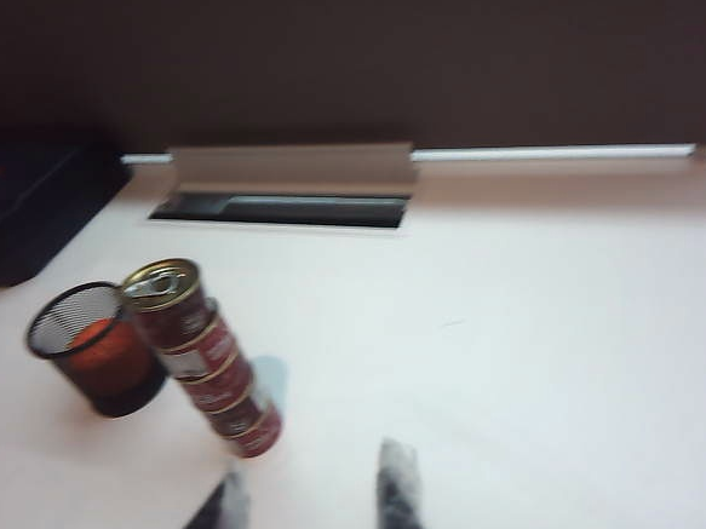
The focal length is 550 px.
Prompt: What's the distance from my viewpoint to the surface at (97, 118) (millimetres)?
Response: I'd estimate 859 mm.

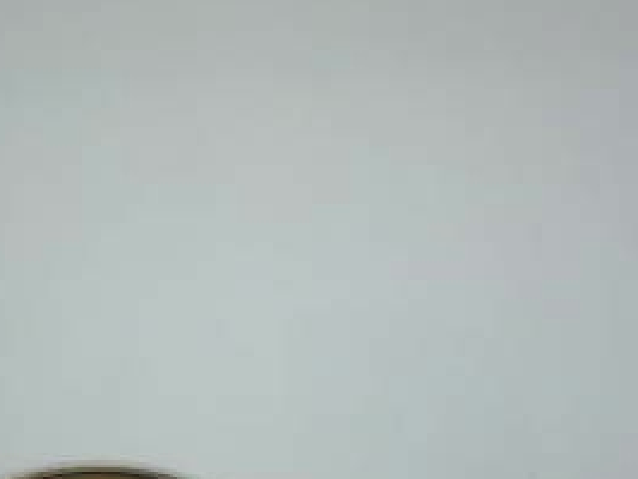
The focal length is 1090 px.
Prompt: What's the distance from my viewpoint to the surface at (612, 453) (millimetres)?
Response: I'd estimate 148 mm.

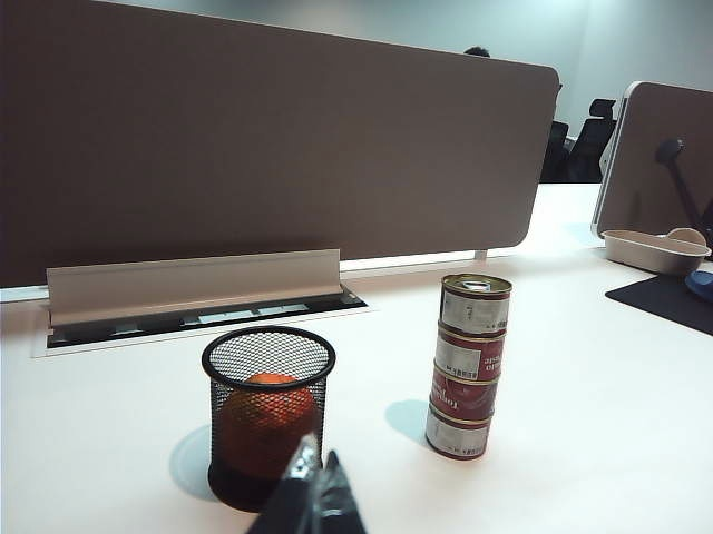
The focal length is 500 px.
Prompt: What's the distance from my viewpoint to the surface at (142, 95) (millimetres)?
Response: I'd estimate 594 mm.

